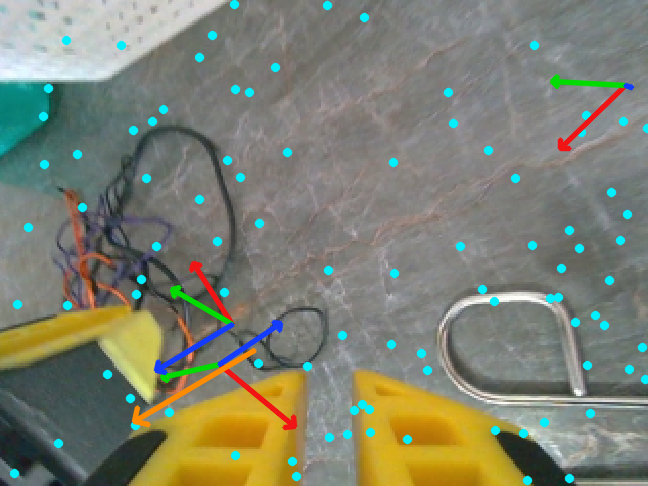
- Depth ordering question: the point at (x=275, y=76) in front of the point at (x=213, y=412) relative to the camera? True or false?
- false
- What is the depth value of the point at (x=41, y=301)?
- 33.6 cm
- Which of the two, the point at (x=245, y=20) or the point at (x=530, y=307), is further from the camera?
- the point at (x=245, y=20)
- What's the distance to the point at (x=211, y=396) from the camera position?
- 22.5 cm
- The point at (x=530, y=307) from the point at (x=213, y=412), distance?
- 11.1 cm
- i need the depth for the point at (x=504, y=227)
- 13.8 cm
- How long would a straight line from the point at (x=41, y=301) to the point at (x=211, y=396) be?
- 21.4 cm
